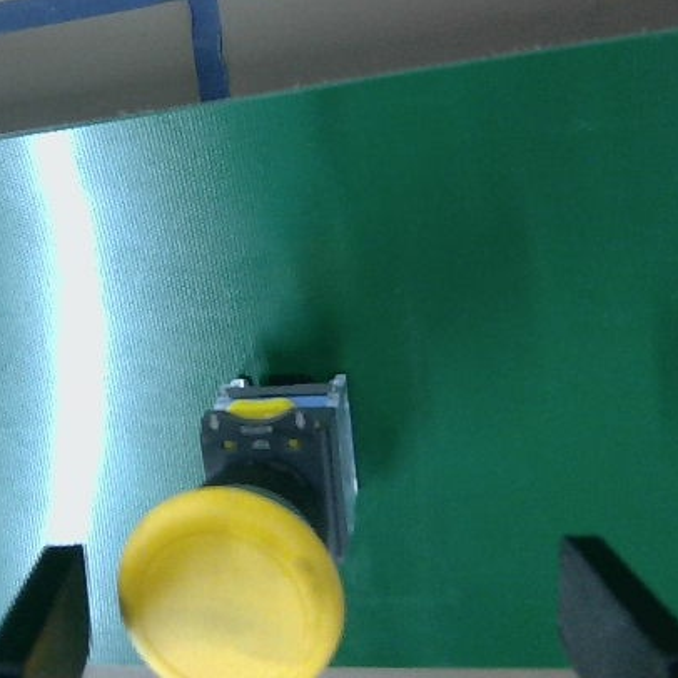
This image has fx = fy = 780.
gap between jaw tips and the yellow cap at [232, 586]? Roughly is fine. -> 3 centimeters.
